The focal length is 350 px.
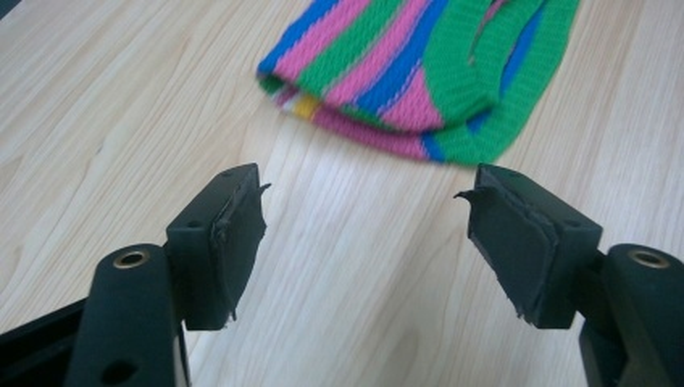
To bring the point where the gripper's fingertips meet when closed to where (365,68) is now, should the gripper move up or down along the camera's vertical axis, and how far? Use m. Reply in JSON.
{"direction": "up", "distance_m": 0.066}

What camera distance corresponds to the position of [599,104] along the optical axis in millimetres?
169

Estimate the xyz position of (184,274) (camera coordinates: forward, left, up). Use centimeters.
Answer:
(7.6, 3.4, -1.8)

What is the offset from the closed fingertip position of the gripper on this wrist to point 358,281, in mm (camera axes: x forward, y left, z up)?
(46, 2, -38)

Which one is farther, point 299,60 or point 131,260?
point 299,60

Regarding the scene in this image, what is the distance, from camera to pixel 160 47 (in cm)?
26.9

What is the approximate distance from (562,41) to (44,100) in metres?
0.362

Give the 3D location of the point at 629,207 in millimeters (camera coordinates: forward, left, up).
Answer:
(147, -121, -6)

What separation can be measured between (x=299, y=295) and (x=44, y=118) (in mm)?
251

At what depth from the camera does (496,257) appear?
96 millimetres

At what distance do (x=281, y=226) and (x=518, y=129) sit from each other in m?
0.127

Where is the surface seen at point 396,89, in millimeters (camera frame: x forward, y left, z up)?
(174, -27, 52)

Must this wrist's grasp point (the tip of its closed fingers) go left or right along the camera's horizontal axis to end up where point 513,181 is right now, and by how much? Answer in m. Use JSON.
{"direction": "right", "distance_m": 0.037}

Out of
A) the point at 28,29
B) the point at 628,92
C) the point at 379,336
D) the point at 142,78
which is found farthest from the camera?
the point at 28,29

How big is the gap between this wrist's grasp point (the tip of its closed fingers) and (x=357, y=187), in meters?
0.066

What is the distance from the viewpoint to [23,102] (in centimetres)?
27.8

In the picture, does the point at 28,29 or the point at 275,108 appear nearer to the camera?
the point at 275,108

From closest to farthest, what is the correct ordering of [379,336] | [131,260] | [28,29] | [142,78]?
[131,260]
[379,336]
[142,78]
[28,29]

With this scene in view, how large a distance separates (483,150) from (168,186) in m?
0.176

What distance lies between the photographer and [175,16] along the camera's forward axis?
0.282m

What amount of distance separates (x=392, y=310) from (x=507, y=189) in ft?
0.266

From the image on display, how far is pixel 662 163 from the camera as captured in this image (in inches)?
5.95

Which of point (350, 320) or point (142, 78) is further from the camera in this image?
point (142, 78)

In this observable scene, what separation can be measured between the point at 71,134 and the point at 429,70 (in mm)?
248

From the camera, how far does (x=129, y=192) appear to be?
212 millimetres

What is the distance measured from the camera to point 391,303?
0.495ft

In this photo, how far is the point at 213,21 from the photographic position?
0.879ft
